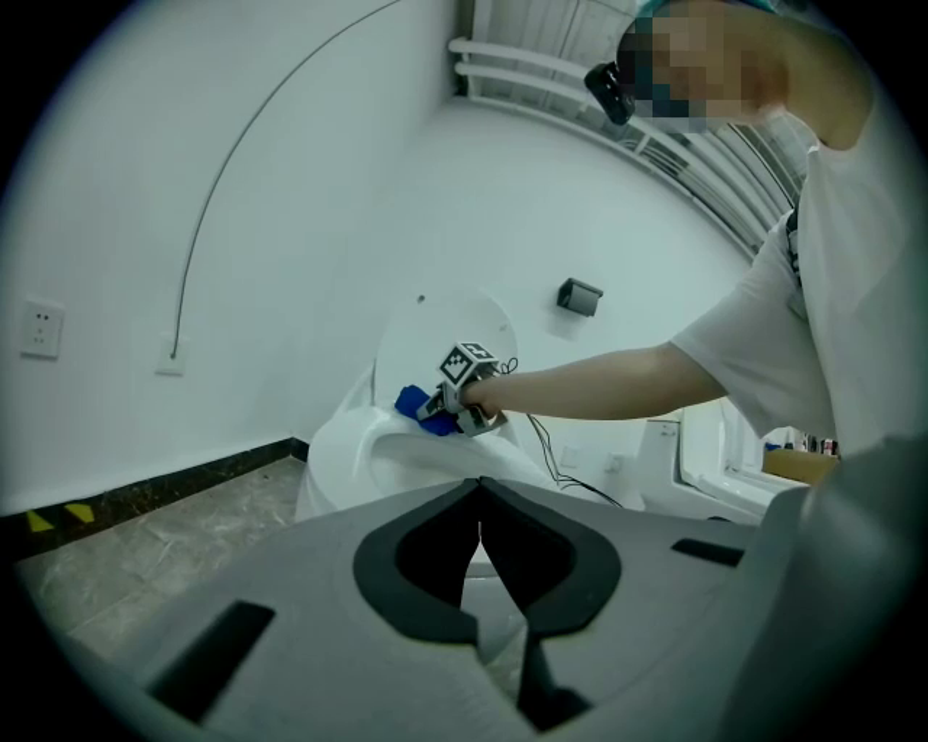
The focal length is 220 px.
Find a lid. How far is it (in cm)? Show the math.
Location: (424, 331)
Edges: (376, 358), (508, 317)
Size in pixels = √((508 − 376)² + (358 − 317)²) = 138 px
True size ≈ 38.2 cm
Distance = focal length × true size ÷ size in pixels = 220 × 38.2 ÷ 138 = 60.9 cm
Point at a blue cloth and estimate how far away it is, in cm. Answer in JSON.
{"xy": [442, 423], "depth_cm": 42.7}
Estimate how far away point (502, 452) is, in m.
0.44
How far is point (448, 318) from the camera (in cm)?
59.6
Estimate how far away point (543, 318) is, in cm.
93.1
